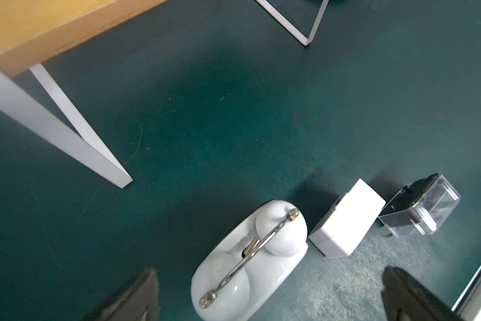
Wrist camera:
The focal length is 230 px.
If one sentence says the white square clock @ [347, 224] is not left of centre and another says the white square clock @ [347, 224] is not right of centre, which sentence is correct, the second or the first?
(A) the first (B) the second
A
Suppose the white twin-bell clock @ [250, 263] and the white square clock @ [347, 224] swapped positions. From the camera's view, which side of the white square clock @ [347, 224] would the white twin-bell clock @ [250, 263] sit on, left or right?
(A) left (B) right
B
